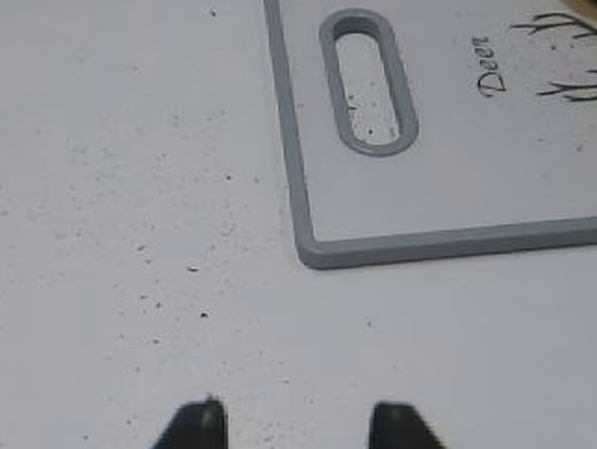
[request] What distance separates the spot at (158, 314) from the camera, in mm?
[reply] 394 millimeters
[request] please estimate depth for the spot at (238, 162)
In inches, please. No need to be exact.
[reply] 18 inches
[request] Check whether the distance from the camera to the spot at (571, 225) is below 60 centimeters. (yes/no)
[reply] Yes
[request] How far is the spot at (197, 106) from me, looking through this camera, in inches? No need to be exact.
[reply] 19 inches
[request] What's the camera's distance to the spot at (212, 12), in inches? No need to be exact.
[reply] 20 inches
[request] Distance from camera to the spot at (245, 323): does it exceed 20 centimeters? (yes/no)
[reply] Yes
